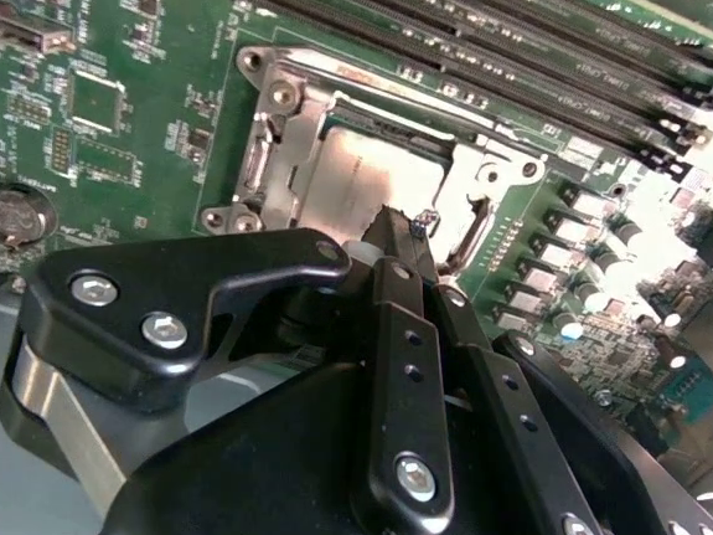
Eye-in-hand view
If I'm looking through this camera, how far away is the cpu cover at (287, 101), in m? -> 0.148
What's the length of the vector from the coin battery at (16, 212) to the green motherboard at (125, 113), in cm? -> 5.5
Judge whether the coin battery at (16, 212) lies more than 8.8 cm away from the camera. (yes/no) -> yes
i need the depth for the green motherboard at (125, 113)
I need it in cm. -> 15.8
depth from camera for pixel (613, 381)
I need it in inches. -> 8.1
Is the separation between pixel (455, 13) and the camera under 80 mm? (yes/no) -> no
